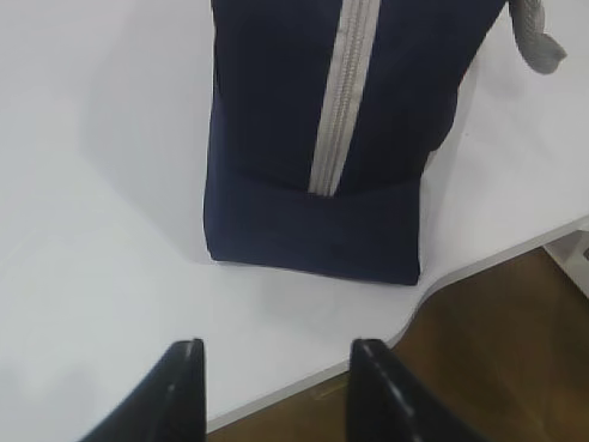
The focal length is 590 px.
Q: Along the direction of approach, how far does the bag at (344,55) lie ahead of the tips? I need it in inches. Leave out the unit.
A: 6.0
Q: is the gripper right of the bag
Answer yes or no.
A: no
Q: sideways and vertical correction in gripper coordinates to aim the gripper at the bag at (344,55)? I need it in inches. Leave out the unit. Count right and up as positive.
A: 1.1, 2.0
